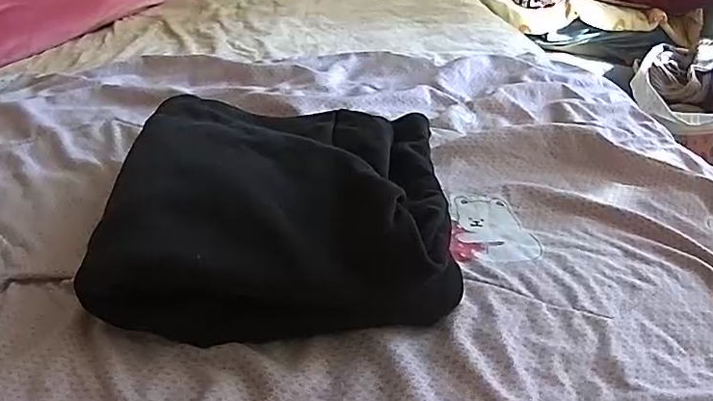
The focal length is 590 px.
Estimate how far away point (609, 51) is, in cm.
140.8
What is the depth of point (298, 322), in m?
0.303
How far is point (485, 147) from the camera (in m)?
0.456
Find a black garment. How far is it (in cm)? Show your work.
Pixel: (243, 227)
Edges: (103, 213), (448, 241)
Apparent span = sqrt((448 - 103)^2 + (241 - 213)^2) = 346 px
Physical span: about 18.1 cm
Depth = focal length * physical span / apparent span = 590 * 18.1 / 346 = 30.9 cm
